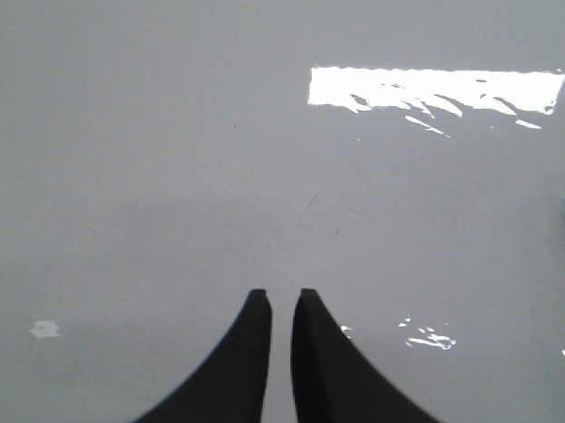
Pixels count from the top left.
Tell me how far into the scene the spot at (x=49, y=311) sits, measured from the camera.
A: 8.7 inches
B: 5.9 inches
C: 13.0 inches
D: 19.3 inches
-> A: 8.7 inches
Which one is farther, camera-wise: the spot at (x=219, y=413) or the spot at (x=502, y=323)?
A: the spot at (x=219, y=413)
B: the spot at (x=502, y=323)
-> B: the spot at (x=502, y=323)
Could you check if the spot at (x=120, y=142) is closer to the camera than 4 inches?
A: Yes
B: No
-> B: No
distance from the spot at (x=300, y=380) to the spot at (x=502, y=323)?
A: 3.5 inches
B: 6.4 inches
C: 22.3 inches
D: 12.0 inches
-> B: 6.4 inches
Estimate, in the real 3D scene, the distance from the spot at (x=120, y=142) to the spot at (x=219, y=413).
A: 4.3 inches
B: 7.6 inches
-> B: 7.6 inches
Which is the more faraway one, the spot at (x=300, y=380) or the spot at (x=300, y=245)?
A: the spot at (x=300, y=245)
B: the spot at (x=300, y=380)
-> A: the spot at (x=300, y=245)
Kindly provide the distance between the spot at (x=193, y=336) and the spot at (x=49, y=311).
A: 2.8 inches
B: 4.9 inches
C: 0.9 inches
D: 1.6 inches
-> A: 2.8 inches
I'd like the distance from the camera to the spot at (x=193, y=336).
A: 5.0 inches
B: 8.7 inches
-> B: 8.7 inches
